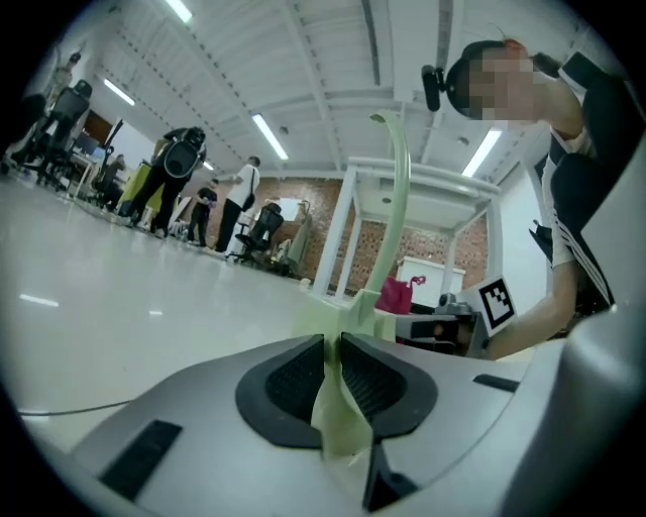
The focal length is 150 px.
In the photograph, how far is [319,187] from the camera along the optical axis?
3.42 m

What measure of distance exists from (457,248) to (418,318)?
3.25 meters

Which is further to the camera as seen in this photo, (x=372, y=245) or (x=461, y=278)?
(x=372, y=245)

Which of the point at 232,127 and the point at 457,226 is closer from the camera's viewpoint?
the point at 457,226

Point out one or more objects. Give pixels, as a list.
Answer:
- handle (396, 212)

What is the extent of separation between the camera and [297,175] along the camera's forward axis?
11.977ft

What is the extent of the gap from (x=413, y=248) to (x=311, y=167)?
3.14 meters

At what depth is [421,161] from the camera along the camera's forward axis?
7.828 ft

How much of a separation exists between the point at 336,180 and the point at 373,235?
5.400 feet

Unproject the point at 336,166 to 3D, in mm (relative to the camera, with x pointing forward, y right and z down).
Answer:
(3258, 188, -2159)

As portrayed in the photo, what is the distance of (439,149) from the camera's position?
2.08m

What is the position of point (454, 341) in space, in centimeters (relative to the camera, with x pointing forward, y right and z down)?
(14.3, 15.6, 10.4)

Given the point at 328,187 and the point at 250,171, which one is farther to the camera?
the point at 328,187

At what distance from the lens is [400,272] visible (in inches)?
91.10

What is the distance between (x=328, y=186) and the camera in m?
3.38

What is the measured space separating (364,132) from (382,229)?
1.92 meters

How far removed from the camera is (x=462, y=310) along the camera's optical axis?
14.5 centimetres

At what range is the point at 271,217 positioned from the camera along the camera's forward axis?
246.0 centimetres
